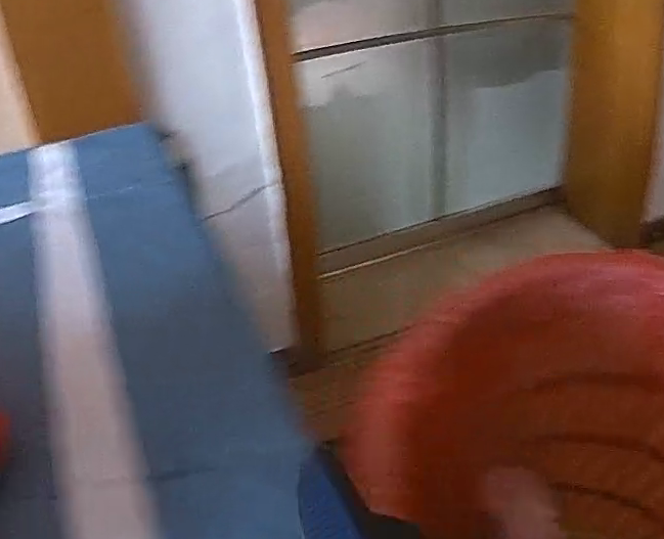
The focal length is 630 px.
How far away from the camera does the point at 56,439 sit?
0.235 m

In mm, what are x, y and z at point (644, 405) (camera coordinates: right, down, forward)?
(206, 80, 365)

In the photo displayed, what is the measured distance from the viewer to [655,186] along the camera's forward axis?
5.161 ft

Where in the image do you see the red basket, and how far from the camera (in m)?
(654, 458), 0.375 m

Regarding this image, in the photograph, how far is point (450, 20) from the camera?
140.5 centimetres

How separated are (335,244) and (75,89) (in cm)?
87.2

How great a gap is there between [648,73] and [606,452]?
49.70 inches

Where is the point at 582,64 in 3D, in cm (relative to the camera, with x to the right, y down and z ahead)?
(70.2, -53.2, 154.5)

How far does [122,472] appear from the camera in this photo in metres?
0.222

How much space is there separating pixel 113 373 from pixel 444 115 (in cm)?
139.1

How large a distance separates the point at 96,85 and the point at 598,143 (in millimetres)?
1309

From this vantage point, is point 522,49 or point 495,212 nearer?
point 522,49

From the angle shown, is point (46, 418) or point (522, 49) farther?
point (522, 49)

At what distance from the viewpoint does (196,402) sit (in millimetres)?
253

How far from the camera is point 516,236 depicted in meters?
1.734

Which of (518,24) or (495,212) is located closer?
(518,24)

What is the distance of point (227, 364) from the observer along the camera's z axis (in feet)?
0.891

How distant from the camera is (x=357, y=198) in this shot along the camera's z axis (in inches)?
61.25
